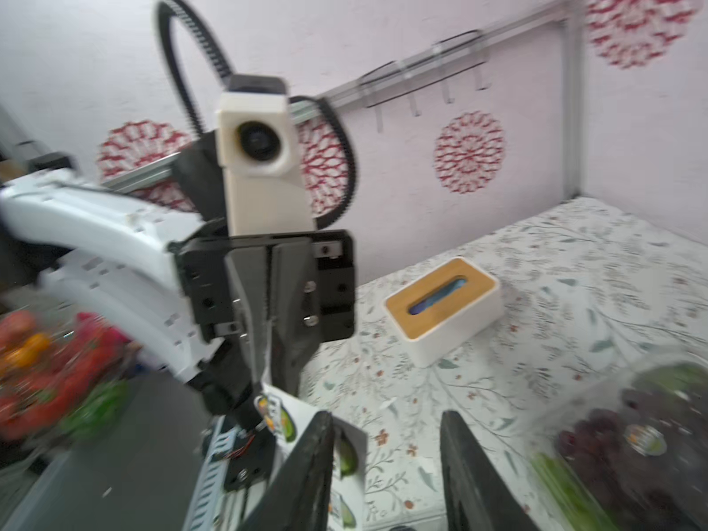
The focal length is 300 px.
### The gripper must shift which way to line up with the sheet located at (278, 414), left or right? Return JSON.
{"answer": "left"}

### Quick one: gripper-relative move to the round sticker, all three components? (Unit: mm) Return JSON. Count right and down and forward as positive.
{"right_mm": 207, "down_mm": 143, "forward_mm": 95}

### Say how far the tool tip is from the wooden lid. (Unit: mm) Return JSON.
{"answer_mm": 401}

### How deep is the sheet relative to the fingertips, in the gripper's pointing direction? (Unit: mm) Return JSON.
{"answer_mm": 6}

